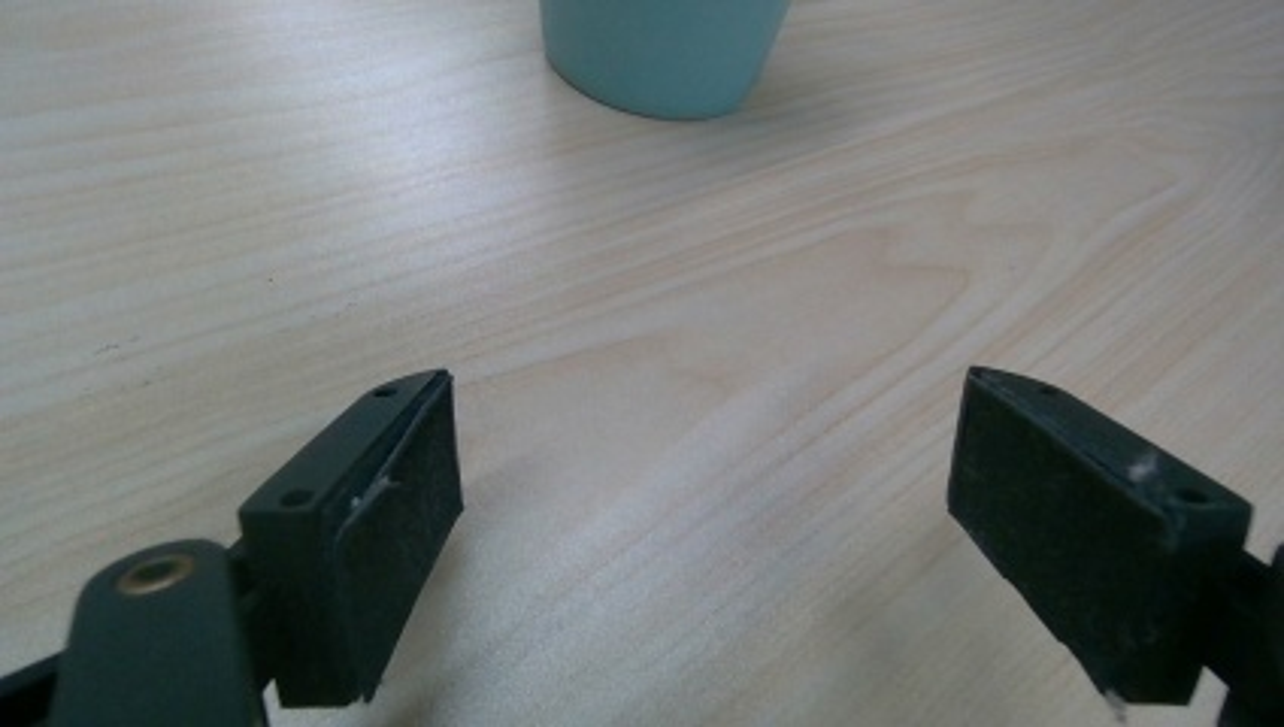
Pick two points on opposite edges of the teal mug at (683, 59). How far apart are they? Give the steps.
True span ≈ 6.2 cm
Endpoints: (549, 59), (764, 59)
Apparent span = 764 - 549 = 215 px
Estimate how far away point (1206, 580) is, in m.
0.062
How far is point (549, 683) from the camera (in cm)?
9.9
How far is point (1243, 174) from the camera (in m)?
0.232
